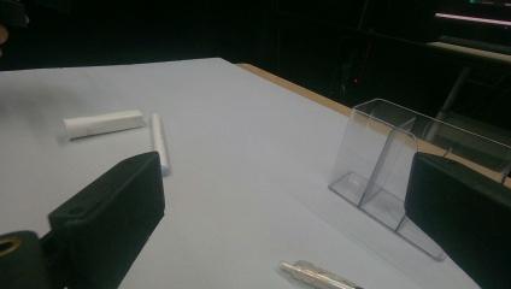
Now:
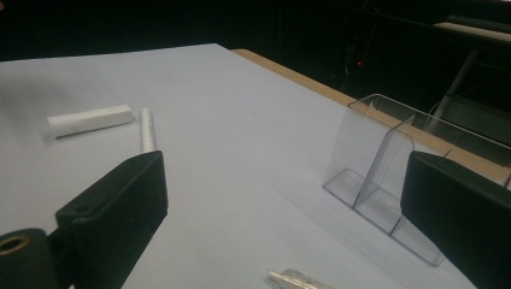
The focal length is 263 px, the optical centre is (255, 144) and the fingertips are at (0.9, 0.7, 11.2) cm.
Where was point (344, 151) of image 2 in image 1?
[347, 155]
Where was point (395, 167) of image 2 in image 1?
[397, 171]
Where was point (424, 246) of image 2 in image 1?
[429, 242]
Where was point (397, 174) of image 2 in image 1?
[398, 176]
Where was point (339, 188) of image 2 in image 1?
[344, 189]
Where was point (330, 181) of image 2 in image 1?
[336, 182]
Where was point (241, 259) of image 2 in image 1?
[253, 251]
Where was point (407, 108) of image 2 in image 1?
[408, 111]
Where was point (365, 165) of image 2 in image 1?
[368, 168]
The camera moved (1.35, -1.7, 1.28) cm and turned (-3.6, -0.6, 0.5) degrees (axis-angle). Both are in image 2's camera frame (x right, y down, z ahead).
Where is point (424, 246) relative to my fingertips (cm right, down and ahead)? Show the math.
Same point in image 1: (429, 242)
Lens distortion: small
Without the rotation = (429, 242) rotated by (3.6, 0.6, -0.5) degrees = (430, 223)
Disparity in y = 223 − 246 = -23 px
Pixels from centre = 223 − 144 = 79 px
Depth = (focal length × move down − pixels from centre × move ahead) / disparity = (263 × (-1.7) − 79 × 1.28) / (-23) = (-447.1 − 101.12) / (-23) = -548.22 / (-23) = 23.8 cm
Right of the camera ≈ 15.5 cm
Down from the camera ≈ 9.3 cm
From the fingertips = (right, down, depth) − fingertips = (15.5, 9.3, 23.8) − (0.9, 0.7, 11.2) = (14.6, 8.6, 12.6) cm
Is that point where the fingertips would close? no
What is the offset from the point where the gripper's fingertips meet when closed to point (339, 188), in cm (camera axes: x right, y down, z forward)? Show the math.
Same point in image 1: (344, 189)
Lens distortion: small
Without the rotation = (344, 189) rotated by (3.6, 0.6, -0.5) degrees = (347, 171)
Disparity in y = 171 − 188 = -17 px
Pixels from centre = 171 − 144 = 27 px
Depth = (focal length × move down − pixels from centre × move ahead) / disparity = (263 × (-1.7) − 27 × 1.28) / (-17) = (-447.1 − 34.56) / (-17) = -481.66 / (-17) = 28.3 cm
Right of the camera = (x − centre x) × depth / focal length = (339 − 255) × 28.3 / 263 = 9.0 cm
Down from the camera = (y − centre y) × depth / focal length = (188 − 144) × 28.3 / 263 = 4.7 cm
From the fingertips = (right, down, depth) − fingertips = (9.0, 4.7, 28.3) − (0.9, 0.7, 11.2) = (8.1, 4.0, 17.1) cm
Is that point where the fingertips would close? no
